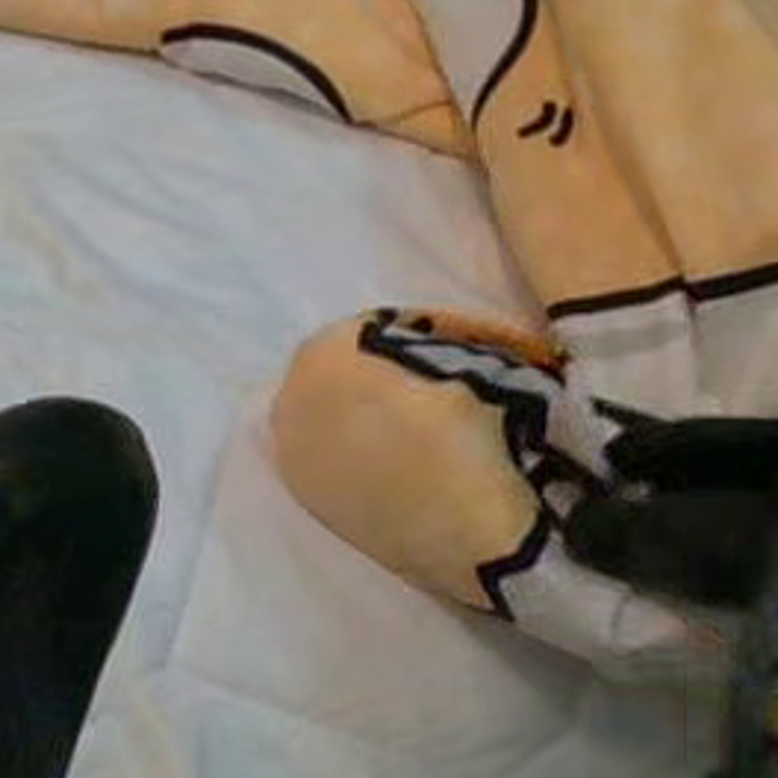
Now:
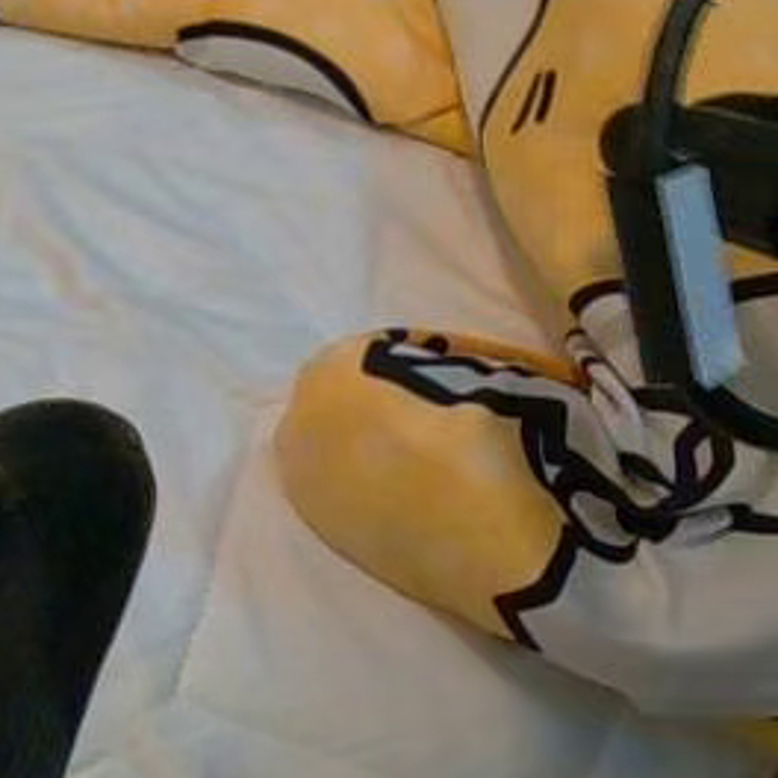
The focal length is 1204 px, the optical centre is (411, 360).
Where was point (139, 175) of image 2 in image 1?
[127, 171]
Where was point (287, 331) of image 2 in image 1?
[272, 319]
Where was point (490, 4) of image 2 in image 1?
[472, 8]
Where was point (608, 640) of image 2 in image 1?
[579, 612]
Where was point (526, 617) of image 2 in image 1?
[505, 585]
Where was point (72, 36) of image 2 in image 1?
[59, 38]
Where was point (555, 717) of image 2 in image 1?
[532, 682]
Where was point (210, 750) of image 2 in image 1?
[204, 714]
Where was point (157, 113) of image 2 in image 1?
[144, 112]
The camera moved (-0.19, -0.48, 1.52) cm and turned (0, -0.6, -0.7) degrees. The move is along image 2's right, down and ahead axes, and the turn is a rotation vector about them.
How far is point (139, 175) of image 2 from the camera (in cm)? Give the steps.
Match in image 1: (127, 171)
Lens distortion: small
With the camera's turn undone = (127, 171) rotated by (0, 0.6, 0.7) degrees = (143, 168)
Shift in y = 168 - 175 = -7 px, too small to triangulate
Estimated depth ≈ 40.7 cm
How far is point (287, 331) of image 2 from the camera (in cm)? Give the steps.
Match in image 1: (272, 319)
Lens distortion: small
With the camera's turn undone = (272, 319) rotated by (0, 0.6, 0.7) degrees = (285, 317)
Shift in y = 317 - 331 = -14 px
Pixels from centre = 317 - 360 = -43 px
Depth = (focal length * move down - pixels from centre * move ahead) / shift = (1204 * (-0.48) - (-43) * 1.52) / (-14) = (-577.92 - (-65.36)) / (-14) = -512.56 / (-14) = 36.6 cm
